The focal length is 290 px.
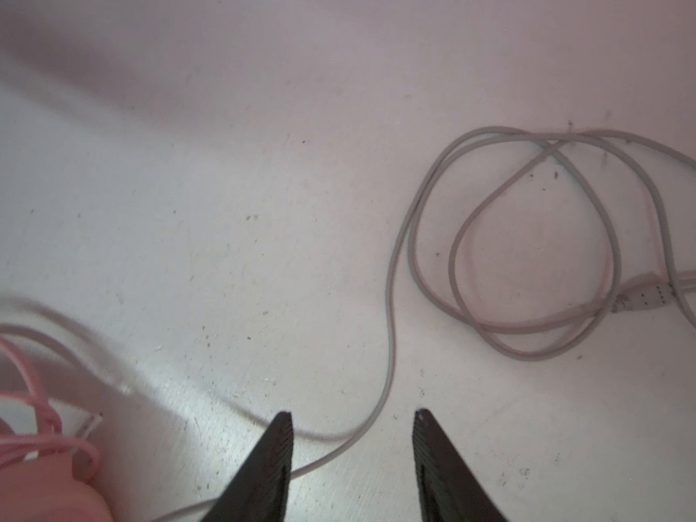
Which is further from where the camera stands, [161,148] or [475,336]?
[161,148]

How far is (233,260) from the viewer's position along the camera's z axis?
8.06 inches

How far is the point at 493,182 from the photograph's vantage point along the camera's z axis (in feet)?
0.654

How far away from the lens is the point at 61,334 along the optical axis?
0.207m

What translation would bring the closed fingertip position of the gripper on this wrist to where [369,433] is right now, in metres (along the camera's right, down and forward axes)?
(0.013, 0.053, 0.094)

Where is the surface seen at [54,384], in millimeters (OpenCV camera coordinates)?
(-200, 79, 204)

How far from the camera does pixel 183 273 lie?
20.6cm

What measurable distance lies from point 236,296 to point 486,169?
7.47 inches

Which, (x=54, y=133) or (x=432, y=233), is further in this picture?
(x=54, y=133)

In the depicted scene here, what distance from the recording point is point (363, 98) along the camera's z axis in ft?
0.691

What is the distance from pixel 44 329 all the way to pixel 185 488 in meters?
0.143

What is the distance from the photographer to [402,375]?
0.191 m

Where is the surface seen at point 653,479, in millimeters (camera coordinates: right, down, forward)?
(186, 124, 176)

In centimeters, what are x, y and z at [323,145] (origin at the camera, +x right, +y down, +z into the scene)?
(-1.8, -7.7, 20.9)

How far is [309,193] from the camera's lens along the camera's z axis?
8.12 inches

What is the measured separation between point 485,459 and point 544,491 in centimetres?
3.9

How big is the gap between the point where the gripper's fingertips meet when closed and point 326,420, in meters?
0.108

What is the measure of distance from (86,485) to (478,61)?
36.5 cm

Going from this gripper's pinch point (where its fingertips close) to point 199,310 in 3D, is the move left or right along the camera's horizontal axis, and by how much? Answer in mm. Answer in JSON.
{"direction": "left", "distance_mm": 102}

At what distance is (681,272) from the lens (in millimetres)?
186

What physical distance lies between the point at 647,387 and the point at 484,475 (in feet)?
0.377

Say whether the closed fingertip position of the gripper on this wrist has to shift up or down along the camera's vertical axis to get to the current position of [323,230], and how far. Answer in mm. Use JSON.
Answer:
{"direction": "up", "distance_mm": 70}

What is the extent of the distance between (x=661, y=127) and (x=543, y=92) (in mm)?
81

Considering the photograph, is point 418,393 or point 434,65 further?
point 434,65

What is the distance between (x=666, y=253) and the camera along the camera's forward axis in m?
0.187
